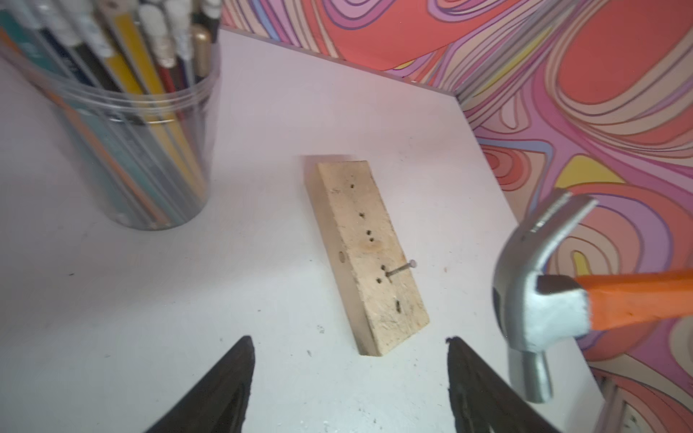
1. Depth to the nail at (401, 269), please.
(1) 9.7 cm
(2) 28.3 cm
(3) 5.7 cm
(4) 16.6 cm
2
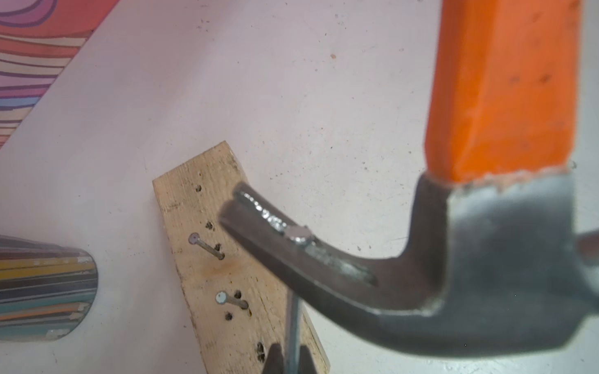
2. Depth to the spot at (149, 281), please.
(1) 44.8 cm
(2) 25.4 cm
2
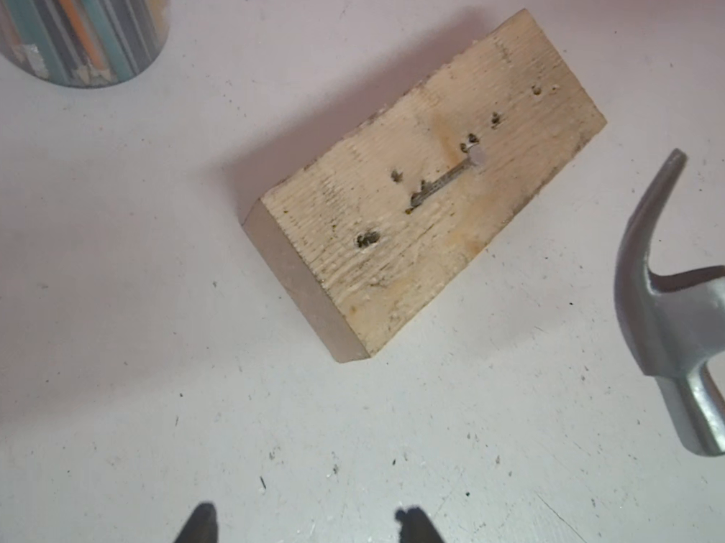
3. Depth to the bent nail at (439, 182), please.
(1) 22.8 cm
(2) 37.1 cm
1
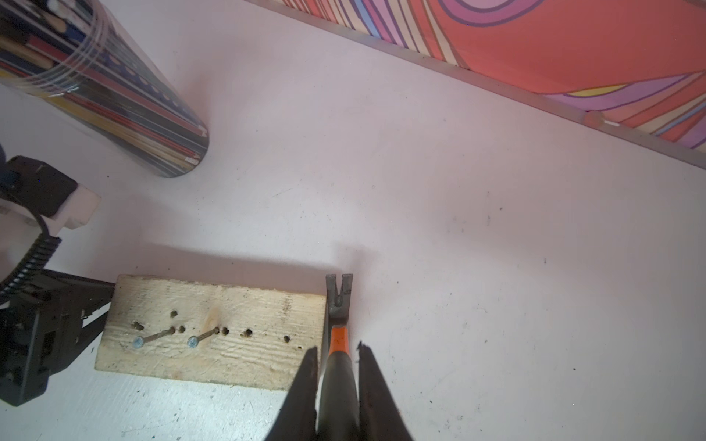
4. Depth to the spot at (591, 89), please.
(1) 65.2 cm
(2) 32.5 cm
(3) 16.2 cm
2
